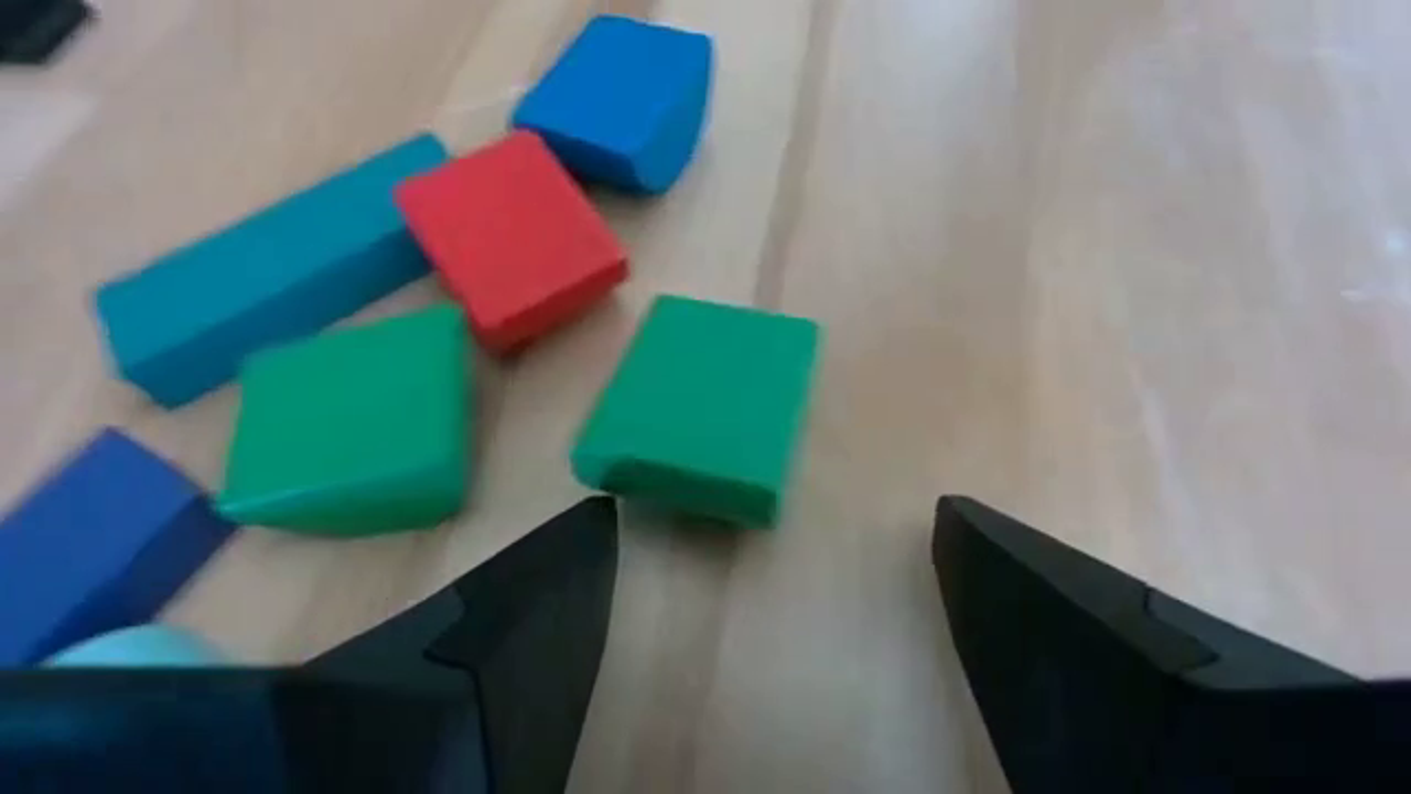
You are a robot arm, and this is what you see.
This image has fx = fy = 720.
Q1. If someone viewed this photo upside down, would the small blue block at (x=614, y=106) look lower than the green block at (x=688, y=440) to them?
A1. yes

Q2. Calling sorted(objects, key=lambda o: o.y) on pixel coordinates with y pointing down, which is first, the red cube at (x=521, y=245) or the green block at (x=688, y=440)?
A2. the red cube

